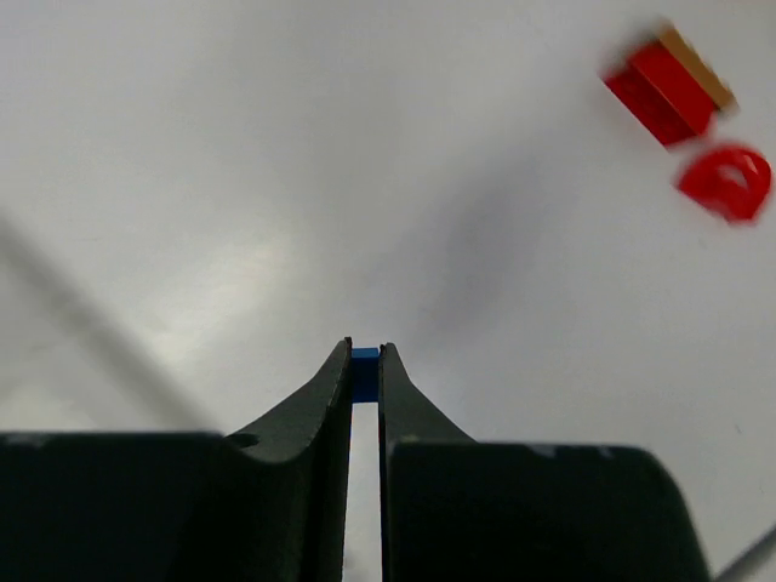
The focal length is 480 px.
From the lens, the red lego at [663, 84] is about 0.238 m away.
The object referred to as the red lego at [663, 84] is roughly 0.056 m long.
